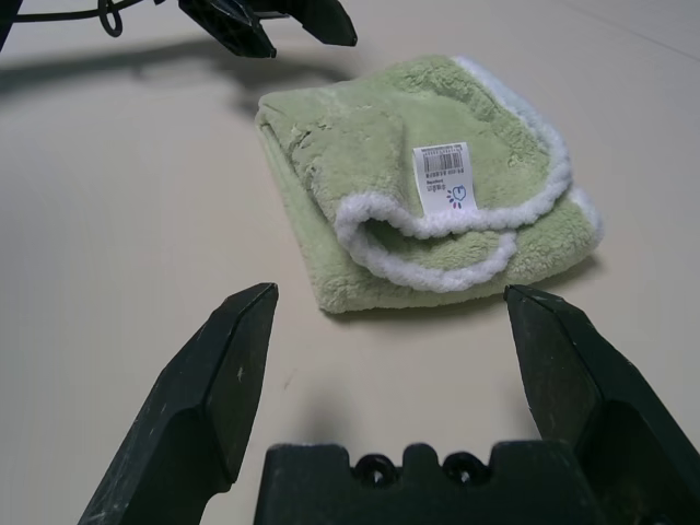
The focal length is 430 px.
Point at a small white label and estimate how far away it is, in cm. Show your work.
Position in the image: (441, 166)
Endpoints: (440, 146), (448, 209)
Apparent span = √((448 − 440)² + (209 − 146)²) = 64 px
Physical span ≈ 2.8 cm
Distance from the camera = focal length × physical span / apparent span = 430 × 2.8 / 64 = 18.8 cm
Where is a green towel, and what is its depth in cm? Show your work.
Position in the image: (339, 142)
Endpoints: (289, 216), (566, 150)
Apparent span = √((566 − 289)² + (216 − 150)²) = 285 px
Physical span ≈ 13.2 cm
Distance from the camera = focal length × physical span / apparent span = 430 × 13.2 / 285 = 19.9 cm
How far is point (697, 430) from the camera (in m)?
0.146
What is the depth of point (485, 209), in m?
0.183
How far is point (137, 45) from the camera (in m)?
0.362
